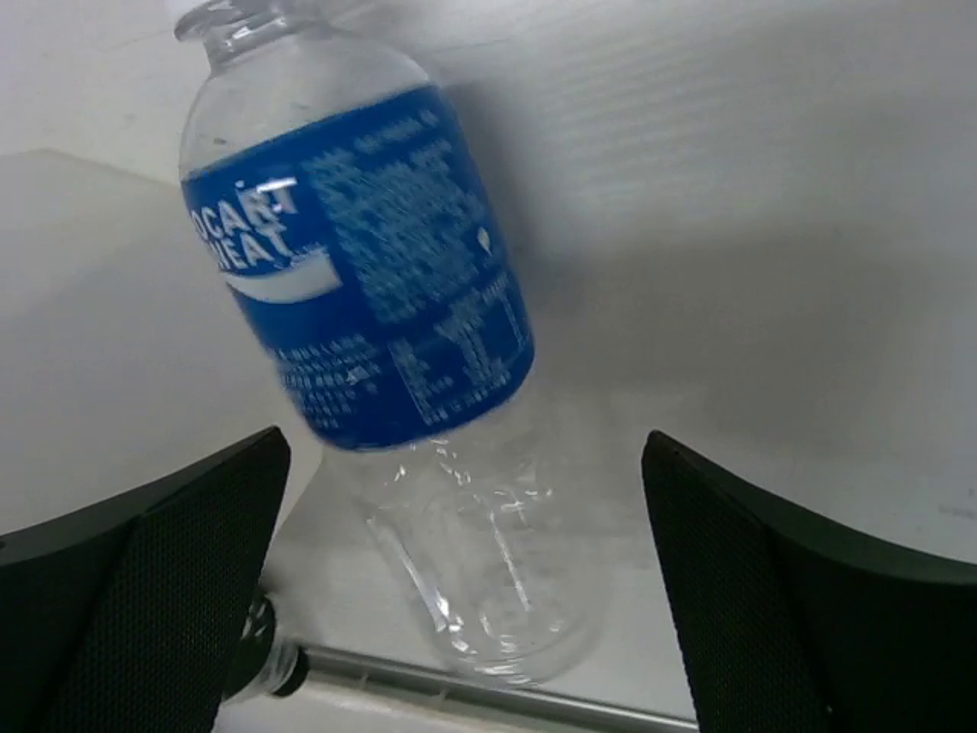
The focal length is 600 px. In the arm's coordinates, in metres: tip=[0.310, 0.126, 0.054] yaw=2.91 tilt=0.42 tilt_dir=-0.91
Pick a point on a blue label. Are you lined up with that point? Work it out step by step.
Blue label: at (351, 235)
Where the gripper would land: (514, 354)
Offset right in the picture ≈ -0.015 m
Offset up in the picture ≈ 0.058 m
Picture right, in the arm's axes = (cos(yaw), sin(yaw)) = (cos(2.91), sin(2.91)) = (-0.973, 0.230)
Picture up, in the arm's axes = (-sin(yaw), cos(yaw)) = (-0.230, -0.973)
Move = offset right × picture right + offset up × picture up = -0.015 × (-0.973, 0.230) + 0.058 × (-0.230, -0.973) = (0.001, -0.060) m
Goal = tip + move = (0.310, 0.126) + (0.001, -0.060) = (0.311, 0.066) m
Length of the move = √(0.001² + (-0.060)²) = 0.060 m
Lined up (within 0.02 m)? 0.060 ≥ 0.02, so no
